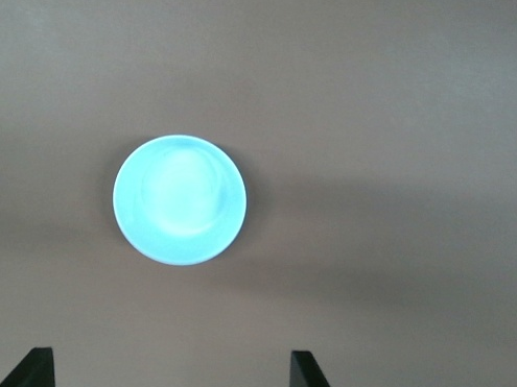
How far does the arm still need to advance before the fingertips are even with the blue bowl at (178, 195), in cm? No need to be exact.
24 cm
Please report the up or down distance, in the wrist camera image, between the gripper's pointing line and the blue bowl at (178, 195). Measure in cm. No need to be exact.
up: 5 cm
